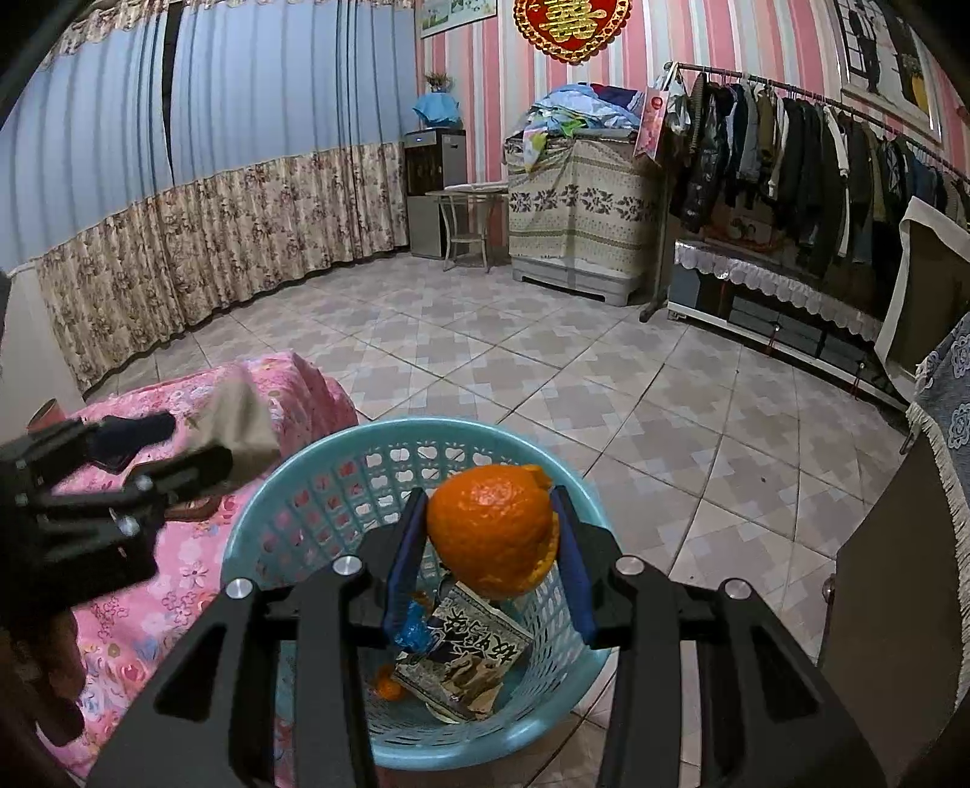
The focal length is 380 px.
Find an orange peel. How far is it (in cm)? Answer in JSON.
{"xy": [495, 533], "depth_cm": 9.4}
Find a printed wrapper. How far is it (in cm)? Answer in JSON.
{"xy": [466, 661], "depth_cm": 26.8}
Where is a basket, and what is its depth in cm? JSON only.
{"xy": [291, 485], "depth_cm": 24.7}
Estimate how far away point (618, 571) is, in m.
0.071
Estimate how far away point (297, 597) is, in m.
0.067
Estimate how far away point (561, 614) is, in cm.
25.1
